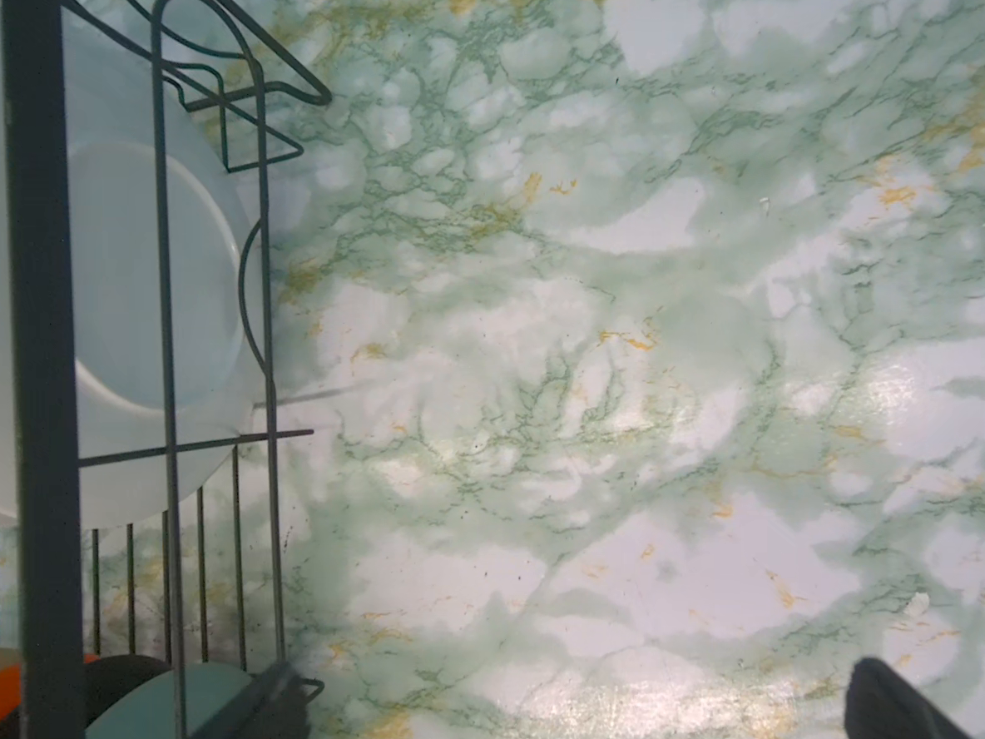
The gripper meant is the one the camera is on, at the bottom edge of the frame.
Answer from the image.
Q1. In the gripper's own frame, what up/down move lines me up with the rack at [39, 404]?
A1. It's 1.0 in up in the gripper's frame.

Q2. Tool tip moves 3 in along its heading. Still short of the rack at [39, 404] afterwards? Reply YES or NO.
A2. NO.

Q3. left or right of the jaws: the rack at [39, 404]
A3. Should be left.

